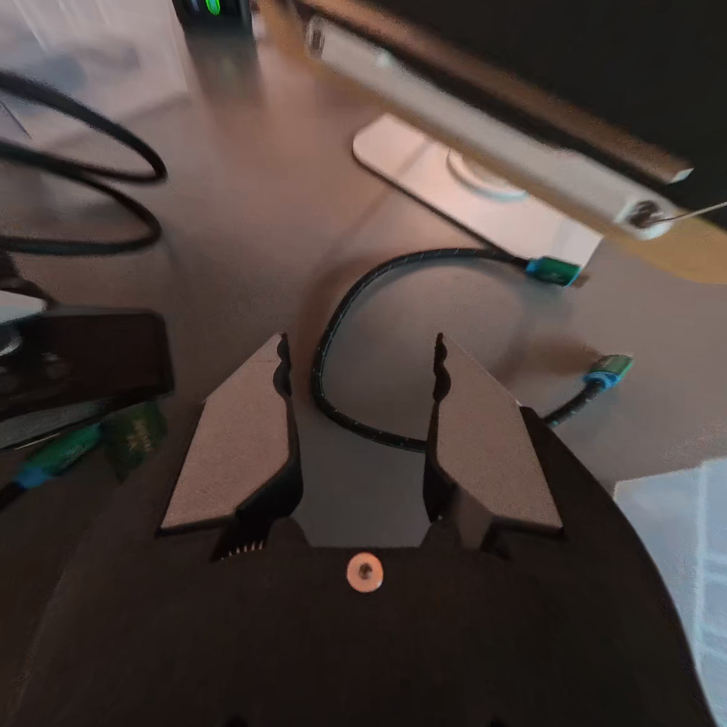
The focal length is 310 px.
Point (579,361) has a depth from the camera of 0.209 metres.
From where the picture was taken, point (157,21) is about 0.237 metres away.
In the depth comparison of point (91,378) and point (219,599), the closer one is point (219,599).
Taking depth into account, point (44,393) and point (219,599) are 0.109 metres apart.
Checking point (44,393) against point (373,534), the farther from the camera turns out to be point (373,534).
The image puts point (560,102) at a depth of 0.139 metres.
